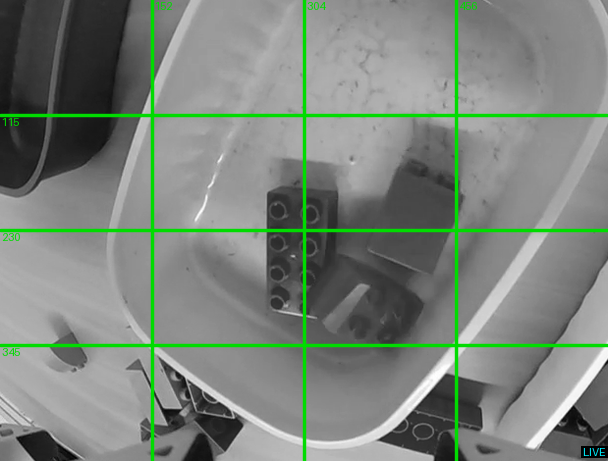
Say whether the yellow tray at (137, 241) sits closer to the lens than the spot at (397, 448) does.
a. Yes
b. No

a.

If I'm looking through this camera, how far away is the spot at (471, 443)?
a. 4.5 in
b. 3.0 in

b.

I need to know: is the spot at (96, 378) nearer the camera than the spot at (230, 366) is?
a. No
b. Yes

a.

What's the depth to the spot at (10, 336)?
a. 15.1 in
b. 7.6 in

a.

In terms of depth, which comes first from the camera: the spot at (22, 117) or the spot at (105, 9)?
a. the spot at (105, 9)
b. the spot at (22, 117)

a.

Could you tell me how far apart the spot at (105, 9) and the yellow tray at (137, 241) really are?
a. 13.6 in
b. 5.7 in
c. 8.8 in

b.

